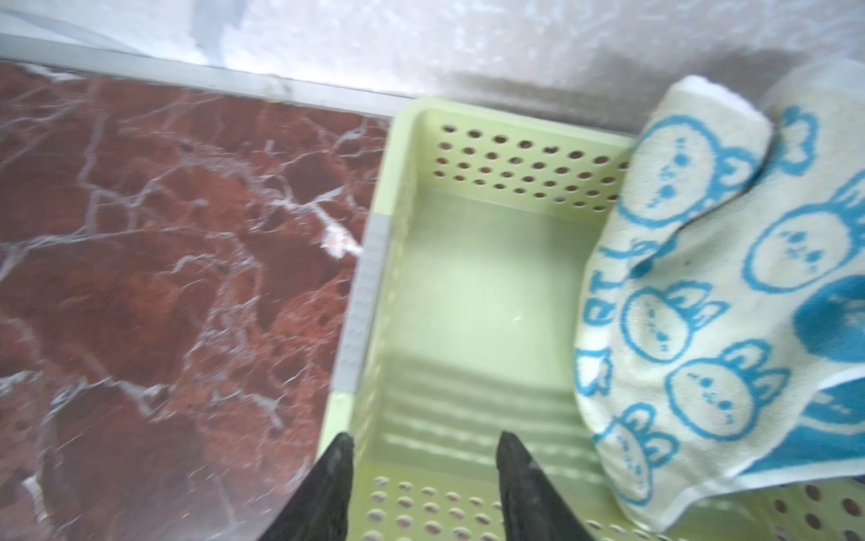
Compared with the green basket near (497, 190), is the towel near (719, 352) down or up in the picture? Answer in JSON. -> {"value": "down"}
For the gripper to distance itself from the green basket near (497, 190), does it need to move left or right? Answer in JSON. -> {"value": "left"}
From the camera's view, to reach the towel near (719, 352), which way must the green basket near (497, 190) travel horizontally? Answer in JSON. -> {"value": "right"}
